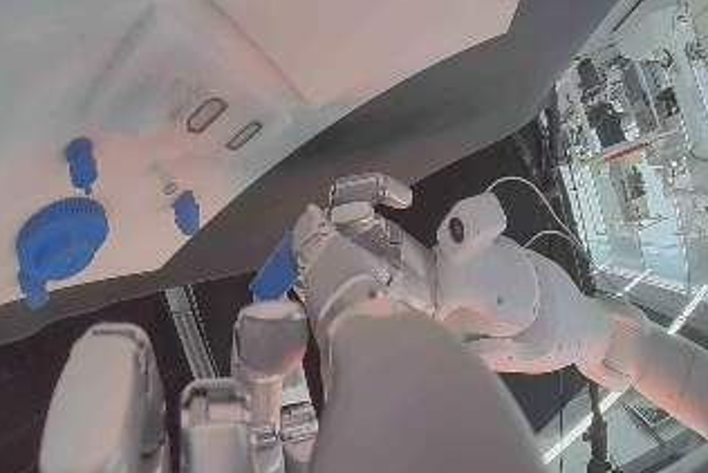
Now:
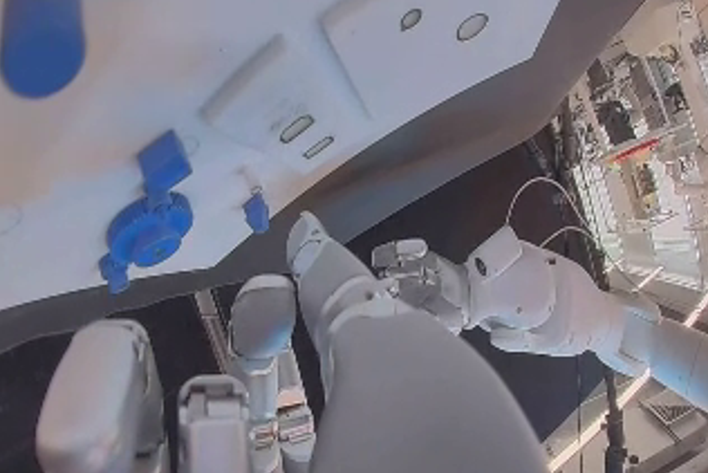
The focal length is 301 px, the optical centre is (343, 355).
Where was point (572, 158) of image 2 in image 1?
[560, 156]
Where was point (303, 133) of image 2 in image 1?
[217, 120]
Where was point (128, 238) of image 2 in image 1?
[37, 250]
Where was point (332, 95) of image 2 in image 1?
[244, 71]
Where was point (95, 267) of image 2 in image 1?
[13, 281]
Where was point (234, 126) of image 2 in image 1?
[122, 120]
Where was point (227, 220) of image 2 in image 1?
[154, 224]
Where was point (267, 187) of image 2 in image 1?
[192, 184]
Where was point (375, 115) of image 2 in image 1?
[310, 95]
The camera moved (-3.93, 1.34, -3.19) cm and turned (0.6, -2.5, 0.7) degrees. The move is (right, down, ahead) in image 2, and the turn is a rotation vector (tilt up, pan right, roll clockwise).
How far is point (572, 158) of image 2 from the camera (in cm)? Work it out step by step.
Match in image 1: (560, 156)
Lens distortion: too large to triangulate
Estimated depth: about 50.2 cm
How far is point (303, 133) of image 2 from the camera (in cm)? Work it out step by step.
Match in image 1: (217, 120)
Lens distortion: too large to triangulate
Estimated depth: about 17.7 cm
